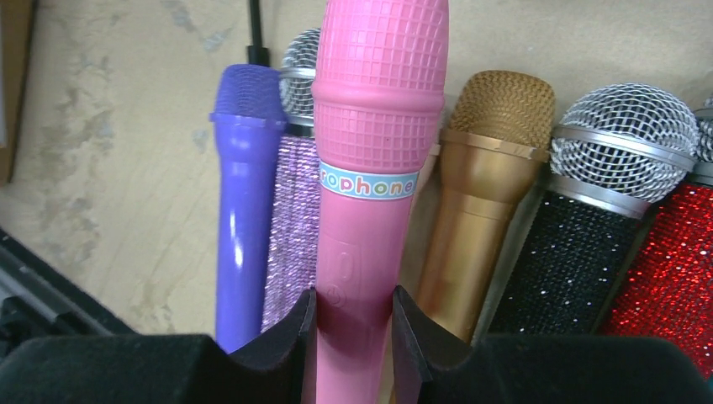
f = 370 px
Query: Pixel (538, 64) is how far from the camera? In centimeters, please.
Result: 18.5
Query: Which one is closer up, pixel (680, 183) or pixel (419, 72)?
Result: pixel (419, 72)
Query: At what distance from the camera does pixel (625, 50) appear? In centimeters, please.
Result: 17.1
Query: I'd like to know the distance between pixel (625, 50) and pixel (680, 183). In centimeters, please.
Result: 7.0
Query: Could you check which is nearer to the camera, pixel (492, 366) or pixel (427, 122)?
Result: pixel (492, 366)
